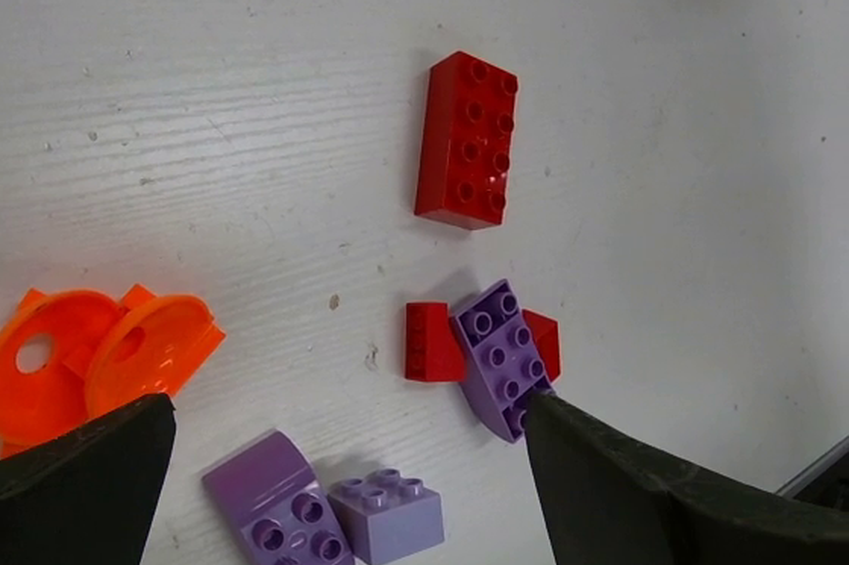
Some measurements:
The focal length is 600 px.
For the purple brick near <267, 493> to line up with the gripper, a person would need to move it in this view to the right.
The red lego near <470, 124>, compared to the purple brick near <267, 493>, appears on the right side in the image.
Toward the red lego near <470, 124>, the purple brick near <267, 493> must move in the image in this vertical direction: up.
